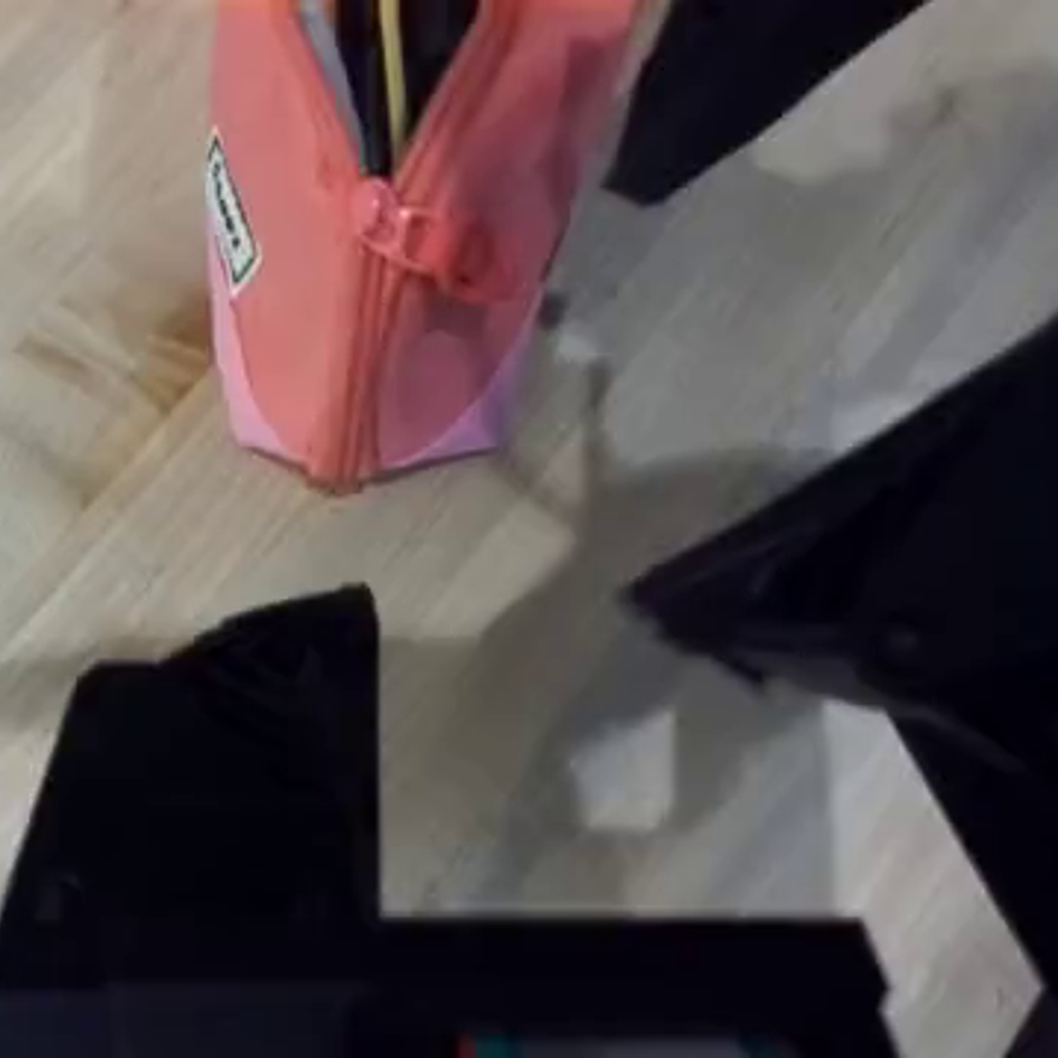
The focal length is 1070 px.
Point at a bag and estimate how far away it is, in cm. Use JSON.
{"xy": [377, 263], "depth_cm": 21.8}
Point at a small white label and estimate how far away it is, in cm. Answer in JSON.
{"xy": [236, 236], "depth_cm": 25.9}
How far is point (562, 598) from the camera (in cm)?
30.0
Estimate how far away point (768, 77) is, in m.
0.197
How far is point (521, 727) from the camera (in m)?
0.293
